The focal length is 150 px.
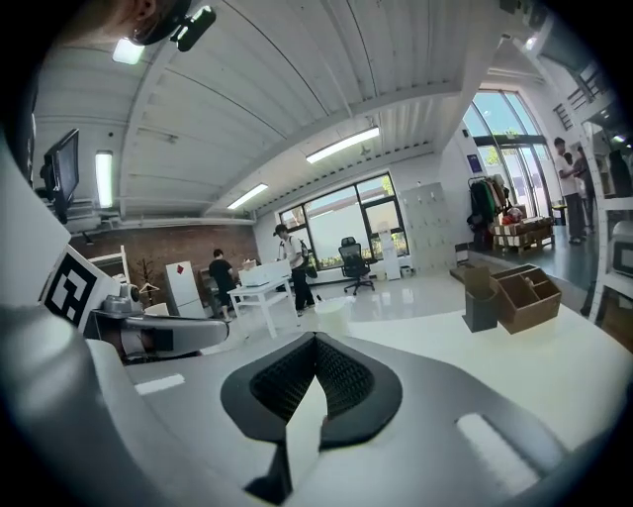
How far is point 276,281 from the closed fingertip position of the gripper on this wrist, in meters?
1.997

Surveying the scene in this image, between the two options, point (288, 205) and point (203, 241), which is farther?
point (288, 205)

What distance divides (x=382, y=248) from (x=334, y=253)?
4.958 ft

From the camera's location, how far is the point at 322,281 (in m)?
4.216

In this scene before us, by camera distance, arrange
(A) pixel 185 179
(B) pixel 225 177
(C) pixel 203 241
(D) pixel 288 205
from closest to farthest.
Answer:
(A) pixel 185 179 → (B) pixel 225 177 → (C) pixel 203 241 → (D) pixel 288 205

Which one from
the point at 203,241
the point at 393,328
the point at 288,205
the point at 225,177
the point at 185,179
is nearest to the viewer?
the point at 393,328

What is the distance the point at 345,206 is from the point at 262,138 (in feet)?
8.826

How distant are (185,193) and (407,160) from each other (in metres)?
4.973

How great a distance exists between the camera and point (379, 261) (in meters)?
3.446

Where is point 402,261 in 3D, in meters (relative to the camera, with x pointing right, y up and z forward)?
(2.001, -0.101, 3.197)

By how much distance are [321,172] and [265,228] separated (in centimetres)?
253.5

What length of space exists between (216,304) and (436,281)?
186.19 inches

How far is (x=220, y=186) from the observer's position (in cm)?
264.3

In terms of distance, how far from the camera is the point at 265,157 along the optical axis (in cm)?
214.5

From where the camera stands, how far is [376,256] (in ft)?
12.341

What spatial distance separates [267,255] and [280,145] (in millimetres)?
3540

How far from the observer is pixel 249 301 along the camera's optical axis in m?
1.947

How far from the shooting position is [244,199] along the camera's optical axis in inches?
113.06

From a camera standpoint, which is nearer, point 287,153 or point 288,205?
point 287,153

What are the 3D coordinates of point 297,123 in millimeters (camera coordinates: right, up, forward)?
(-268, 1900, 1683)

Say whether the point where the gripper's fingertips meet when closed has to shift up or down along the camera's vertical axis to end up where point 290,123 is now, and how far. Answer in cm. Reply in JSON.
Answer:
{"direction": "up", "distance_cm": 192.9}

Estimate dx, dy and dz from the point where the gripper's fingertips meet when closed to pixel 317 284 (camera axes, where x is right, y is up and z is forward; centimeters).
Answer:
(6.0, -74.2, 421.1)

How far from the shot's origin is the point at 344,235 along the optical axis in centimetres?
406.8

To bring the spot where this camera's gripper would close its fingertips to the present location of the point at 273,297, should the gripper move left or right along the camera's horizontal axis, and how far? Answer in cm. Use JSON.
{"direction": "left", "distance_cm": 55.9}

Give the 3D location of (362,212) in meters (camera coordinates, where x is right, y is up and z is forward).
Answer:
(1.216, 1.186, 3.734)

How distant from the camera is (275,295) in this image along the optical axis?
1986 mm

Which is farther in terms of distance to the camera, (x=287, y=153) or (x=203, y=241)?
(x=203, y=241)
